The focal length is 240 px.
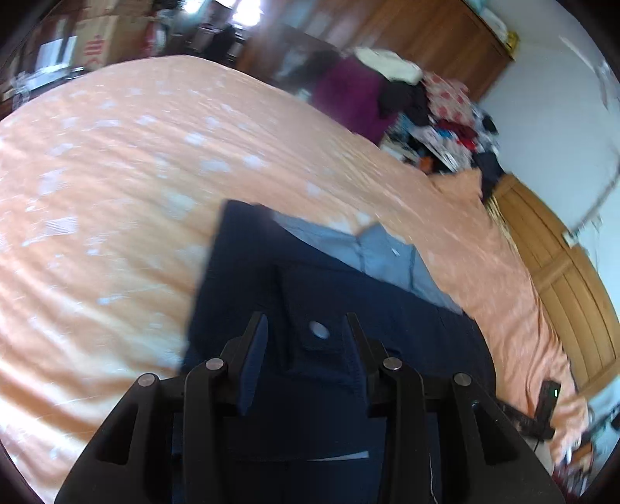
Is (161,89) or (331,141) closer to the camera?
(161,89)

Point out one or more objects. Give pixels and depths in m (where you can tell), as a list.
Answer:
- pale blue shirt (372, 252): 0.316 m
- silver button (319, 330): 0.184 m
- orange bedspread (116, 163): 0.172 m
- purple garment (349, 97): 1.137 m
- wooden wardrobe (446, 43)

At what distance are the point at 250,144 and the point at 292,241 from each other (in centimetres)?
20.6

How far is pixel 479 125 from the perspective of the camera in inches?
48.45

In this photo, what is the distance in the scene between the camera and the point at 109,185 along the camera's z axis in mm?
156

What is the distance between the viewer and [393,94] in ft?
3.606

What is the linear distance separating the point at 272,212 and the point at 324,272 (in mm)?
88

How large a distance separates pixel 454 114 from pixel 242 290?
1.772 metres

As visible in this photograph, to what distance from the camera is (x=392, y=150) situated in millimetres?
1309

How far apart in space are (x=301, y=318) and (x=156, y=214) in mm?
152

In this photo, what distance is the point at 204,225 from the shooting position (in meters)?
0.199

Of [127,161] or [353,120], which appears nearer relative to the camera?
[127,161]

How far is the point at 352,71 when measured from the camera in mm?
1044

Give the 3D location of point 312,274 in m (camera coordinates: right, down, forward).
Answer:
(0.006, 0.013, 0.224)

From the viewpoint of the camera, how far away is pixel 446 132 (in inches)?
48.81

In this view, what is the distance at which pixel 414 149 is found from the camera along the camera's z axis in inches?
53.20

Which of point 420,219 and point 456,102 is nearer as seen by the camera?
point 420,219

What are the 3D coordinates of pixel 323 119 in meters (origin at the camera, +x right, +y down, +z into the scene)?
(0.065, -0.541, 0.793)
